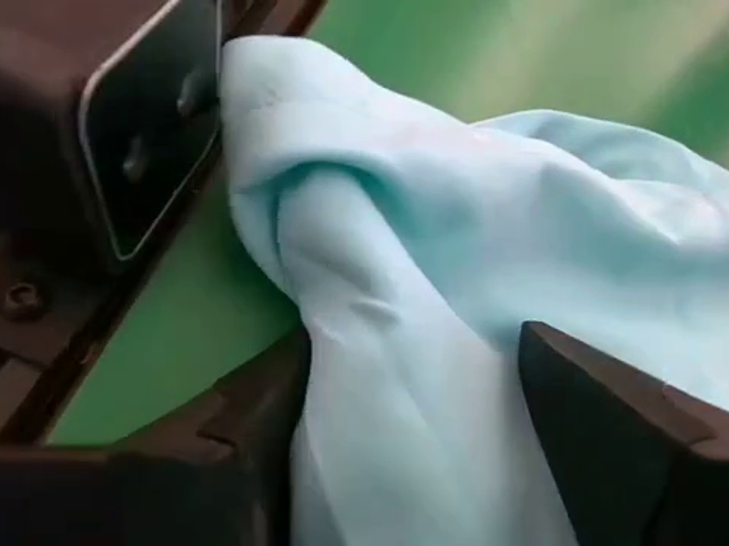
Depth to point column 35, row 363, please. Tell me briefly.
=> The camera sees point column 35, row 363 at a depth of 3.6in.
How far from the camera would you say point column 483, row 194 is? Tell me briefly.
=> Point column 483, row 194 is at a depth of 4.4in.
camera distance: point column 576, row 260 less than point column 306, row 457? True or false?
=> False.
whether point column 685, row 246 is farther from the viewer than point column 281, row 411
True or false?
=> True.
How far does point column 426, row 222 lie from the point of view of this shot? Tell me briefly.
=> From the viewpoint of this photo, point column 426, row 222 is 4.3in away.
How much distance lies between point column 576, row 260 and point column 426, row 222, point to point? Tell me briefly.
=> Taking depth into account, point column 576, row 260 and point column 426, row 222 are 1.6in apart.
